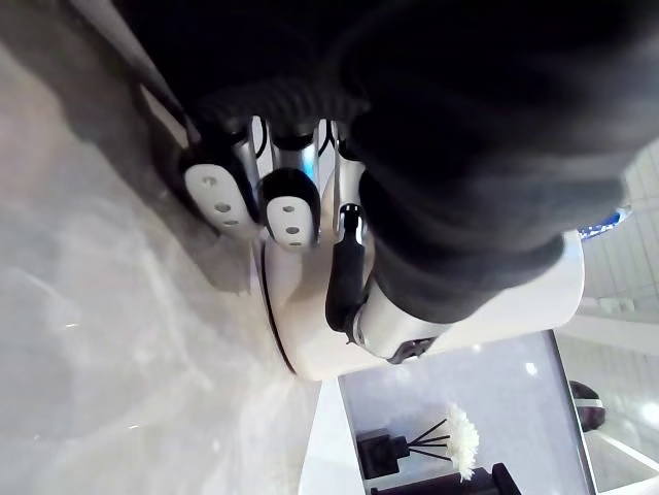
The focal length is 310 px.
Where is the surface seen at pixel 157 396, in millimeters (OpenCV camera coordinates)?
(-60, 46, 104)

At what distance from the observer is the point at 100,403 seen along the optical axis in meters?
0.09

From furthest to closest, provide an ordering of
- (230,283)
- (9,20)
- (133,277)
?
(230,283)
(133,277)
(9,20)

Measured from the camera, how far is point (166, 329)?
10.8cm

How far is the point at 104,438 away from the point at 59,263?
0.160 feet

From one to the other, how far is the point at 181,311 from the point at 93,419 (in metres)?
0.04

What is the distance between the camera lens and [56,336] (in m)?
0.08

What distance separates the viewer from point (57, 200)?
0.269 ft

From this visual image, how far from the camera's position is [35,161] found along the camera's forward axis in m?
0.07

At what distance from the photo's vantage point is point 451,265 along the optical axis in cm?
6.6

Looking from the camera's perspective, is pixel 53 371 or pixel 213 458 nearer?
pixel 53 371

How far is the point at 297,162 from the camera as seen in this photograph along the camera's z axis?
0.339 ft

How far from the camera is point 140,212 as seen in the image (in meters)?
0.10

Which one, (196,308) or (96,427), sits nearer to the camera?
(96,427)

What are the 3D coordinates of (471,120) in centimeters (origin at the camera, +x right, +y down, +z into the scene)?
(2.1, -2.2, 4.9)

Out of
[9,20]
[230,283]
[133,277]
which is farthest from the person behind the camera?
[230,283]

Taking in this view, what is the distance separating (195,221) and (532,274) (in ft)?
0.37

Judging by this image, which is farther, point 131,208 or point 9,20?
point 131,208

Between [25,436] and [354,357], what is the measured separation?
0.478ft

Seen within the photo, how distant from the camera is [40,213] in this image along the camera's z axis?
7.8 centimetres

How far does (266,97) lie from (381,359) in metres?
0.17

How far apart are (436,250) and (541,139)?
0.086ft

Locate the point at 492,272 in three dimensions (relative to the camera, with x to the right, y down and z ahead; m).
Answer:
(0.033, 0.003, 0.068)
